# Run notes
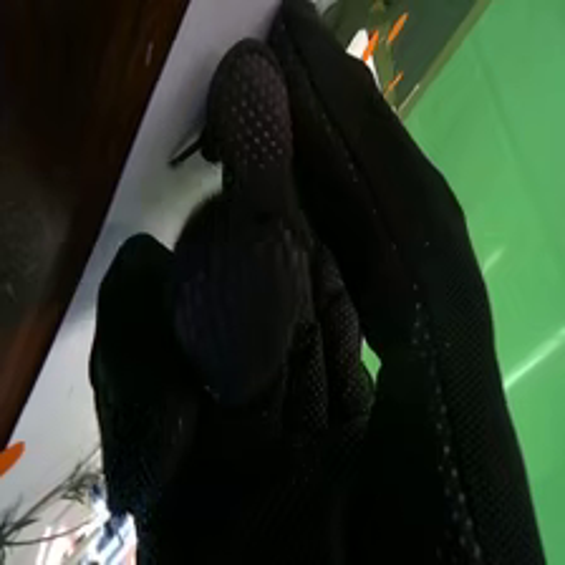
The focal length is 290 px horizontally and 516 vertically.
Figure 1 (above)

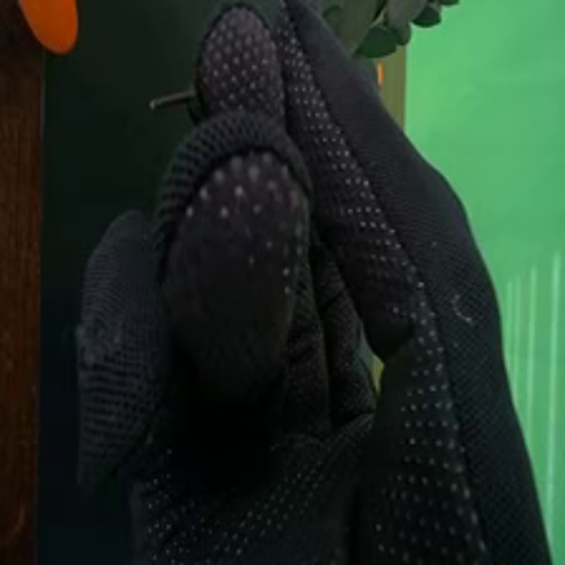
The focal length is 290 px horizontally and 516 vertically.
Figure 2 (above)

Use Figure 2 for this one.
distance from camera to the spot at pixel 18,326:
78mm
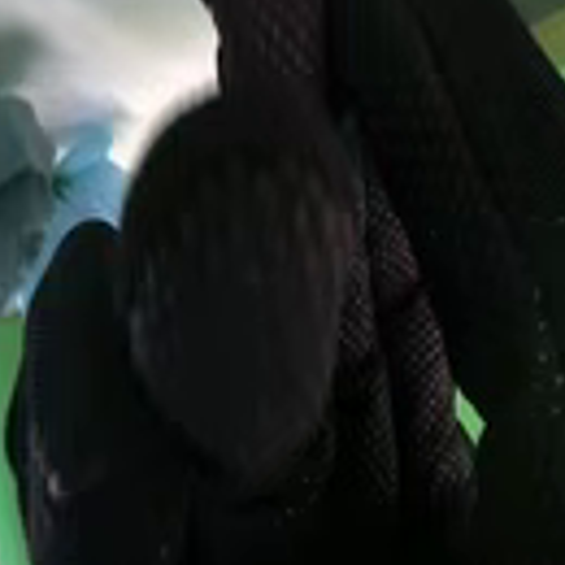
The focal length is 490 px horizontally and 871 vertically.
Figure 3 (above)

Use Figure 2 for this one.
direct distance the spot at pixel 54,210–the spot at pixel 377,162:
90mm
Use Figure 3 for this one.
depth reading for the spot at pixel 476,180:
63mm
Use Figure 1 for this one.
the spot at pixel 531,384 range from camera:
534mm
